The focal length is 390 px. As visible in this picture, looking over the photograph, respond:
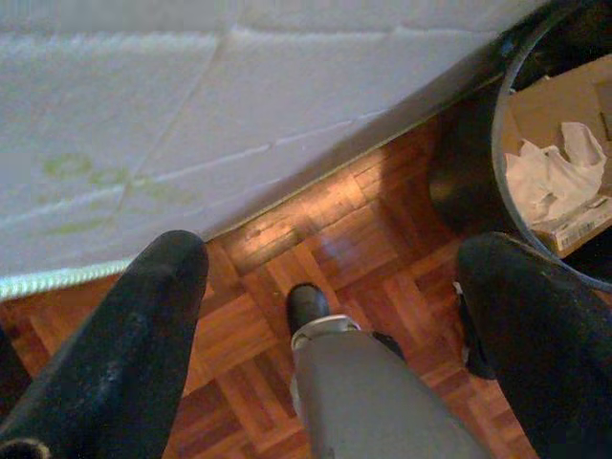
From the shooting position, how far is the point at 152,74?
12.1cm

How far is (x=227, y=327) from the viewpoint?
632mm

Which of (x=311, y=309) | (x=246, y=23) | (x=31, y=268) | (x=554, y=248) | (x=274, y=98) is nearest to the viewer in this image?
(x=246, y=23)

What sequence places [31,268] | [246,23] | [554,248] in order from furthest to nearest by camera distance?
[554,248], [31,268], [246,23]

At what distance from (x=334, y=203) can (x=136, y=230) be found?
38.3cm

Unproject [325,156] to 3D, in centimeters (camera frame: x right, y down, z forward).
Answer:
(2.5, -8.8, 46.3)

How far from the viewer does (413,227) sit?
0.631 metres

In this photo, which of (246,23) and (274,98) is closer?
(246,23)

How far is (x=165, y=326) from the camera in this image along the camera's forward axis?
7.1cm

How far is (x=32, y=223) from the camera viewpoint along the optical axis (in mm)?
176

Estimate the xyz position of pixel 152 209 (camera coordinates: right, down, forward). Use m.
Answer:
(-0.102, -0.013, 0.258)

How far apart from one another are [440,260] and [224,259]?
355 mm

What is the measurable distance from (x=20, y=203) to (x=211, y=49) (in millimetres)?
99

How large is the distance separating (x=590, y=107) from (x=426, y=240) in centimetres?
28.2

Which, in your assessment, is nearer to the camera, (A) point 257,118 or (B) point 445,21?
(A) point 257,118

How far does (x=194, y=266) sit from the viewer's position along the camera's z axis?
9.2 cm

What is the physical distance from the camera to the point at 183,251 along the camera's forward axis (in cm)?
8.7

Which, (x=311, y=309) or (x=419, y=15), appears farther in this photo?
(x=311, y=309)

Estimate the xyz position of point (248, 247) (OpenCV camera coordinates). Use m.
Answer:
(-0.093, 0.029, 0.628)

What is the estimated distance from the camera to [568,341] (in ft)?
0.205

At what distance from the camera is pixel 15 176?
133 millimetres

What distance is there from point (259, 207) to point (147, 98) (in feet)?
1.453

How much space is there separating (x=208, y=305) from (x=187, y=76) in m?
0.541
